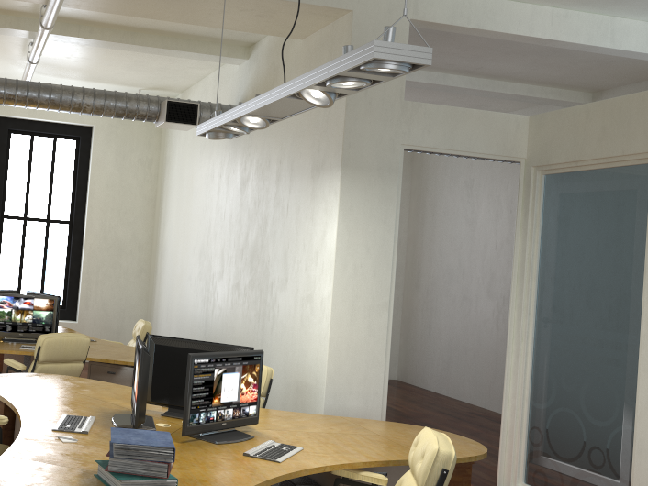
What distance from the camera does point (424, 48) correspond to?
160 inches

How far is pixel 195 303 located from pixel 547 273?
189 inches

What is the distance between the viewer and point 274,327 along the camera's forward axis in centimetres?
833

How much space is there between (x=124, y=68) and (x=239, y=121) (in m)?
5.78

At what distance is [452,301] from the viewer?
14.1m

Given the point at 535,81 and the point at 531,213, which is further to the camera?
the point at 535,81

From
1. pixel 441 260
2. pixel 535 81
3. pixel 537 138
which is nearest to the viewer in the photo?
pixel 537 138

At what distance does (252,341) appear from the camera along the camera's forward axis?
886 centimetres

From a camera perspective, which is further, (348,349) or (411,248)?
(411,248)

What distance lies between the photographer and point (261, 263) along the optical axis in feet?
29.0

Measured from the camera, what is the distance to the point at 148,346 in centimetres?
590

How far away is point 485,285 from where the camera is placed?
13389mm

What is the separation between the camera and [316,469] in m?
4.85

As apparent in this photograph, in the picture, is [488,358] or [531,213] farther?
[488,358]

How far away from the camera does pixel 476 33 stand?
7.98 meters

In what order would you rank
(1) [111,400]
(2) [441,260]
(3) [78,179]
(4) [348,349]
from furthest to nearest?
(2) [441,260], (3) [78,179], (4) [348,349], (1) [111,400]

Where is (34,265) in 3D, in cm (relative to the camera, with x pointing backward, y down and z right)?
(-2015, 61, -739)

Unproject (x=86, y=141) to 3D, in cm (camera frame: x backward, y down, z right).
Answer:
(-1322, -171, -391)

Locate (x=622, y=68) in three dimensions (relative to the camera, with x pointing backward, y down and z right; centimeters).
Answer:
(-1038, -200, 329)

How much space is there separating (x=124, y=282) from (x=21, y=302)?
14.5ft

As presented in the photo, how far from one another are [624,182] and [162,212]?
7630 millimetres

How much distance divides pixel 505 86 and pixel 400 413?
452 centimetres

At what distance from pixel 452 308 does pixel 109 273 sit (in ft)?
18.3
